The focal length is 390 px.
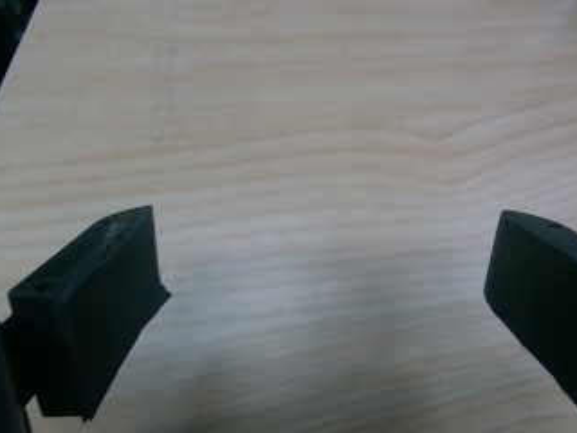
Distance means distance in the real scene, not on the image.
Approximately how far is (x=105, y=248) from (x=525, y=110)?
0.604ft

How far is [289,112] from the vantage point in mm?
179

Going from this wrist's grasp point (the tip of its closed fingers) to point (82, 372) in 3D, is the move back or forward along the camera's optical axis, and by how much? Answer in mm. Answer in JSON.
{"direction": "back", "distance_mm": 46}

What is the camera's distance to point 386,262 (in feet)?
0.445

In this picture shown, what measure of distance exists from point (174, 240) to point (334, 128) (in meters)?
0.084

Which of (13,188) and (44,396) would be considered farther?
(13,188)

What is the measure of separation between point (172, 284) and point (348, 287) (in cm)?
6.0

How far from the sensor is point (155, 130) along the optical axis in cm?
17.4

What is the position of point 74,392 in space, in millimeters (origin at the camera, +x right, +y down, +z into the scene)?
(-37, 30, 67)

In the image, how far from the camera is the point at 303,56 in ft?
0.667

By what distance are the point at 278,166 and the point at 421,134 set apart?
6.4 centimetres

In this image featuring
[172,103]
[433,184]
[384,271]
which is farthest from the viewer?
[172,103]

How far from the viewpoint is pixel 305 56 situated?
20.3 centimetres

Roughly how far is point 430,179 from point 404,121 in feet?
0.110

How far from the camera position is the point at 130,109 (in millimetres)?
183

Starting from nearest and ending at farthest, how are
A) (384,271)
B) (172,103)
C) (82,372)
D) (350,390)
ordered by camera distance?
(82,372) < (350,390) < (384,271) < (172,103)

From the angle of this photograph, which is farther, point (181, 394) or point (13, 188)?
point (13, 188)

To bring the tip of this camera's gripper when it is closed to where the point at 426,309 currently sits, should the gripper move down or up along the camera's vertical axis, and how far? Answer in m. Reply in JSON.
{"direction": "down", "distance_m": 0.022}

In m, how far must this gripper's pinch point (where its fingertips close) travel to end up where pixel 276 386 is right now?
0.044

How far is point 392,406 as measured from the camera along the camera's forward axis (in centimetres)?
11.0

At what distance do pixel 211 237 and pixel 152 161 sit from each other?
0.155 ft

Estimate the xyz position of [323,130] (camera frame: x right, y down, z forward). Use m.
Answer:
(0.015, -0.038, 0.172)

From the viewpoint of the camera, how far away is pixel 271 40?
21.2 cm

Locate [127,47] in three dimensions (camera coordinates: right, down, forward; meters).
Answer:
(-0.088, -0.092, 0.212)

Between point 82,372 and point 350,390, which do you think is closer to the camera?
point 82,372

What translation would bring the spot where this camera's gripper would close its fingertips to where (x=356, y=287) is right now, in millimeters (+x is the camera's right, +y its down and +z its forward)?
(13, 16, 17)

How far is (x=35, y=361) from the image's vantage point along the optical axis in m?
0.065
